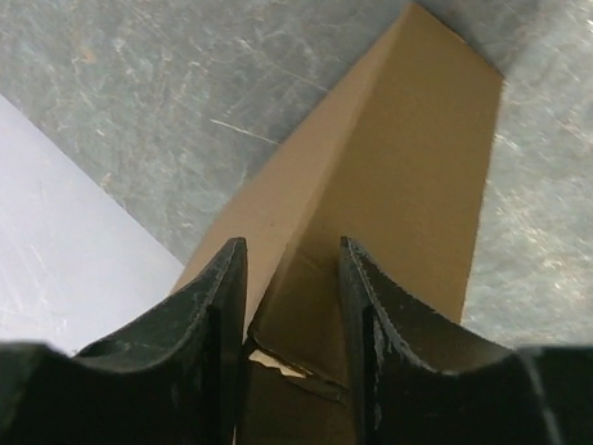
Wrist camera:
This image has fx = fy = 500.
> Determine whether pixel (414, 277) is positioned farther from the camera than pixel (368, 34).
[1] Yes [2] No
2
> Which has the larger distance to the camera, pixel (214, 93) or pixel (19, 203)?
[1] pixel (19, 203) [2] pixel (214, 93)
1
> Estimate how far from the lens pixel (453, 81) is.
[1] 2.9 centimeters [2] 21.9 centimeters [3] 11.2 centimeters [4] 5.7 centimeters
2
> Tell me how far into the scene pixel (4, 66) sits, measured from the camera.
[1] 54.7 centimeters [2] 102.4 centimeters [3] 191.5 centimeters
1
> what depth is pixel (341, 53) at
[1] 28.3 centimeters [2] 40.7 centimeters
1
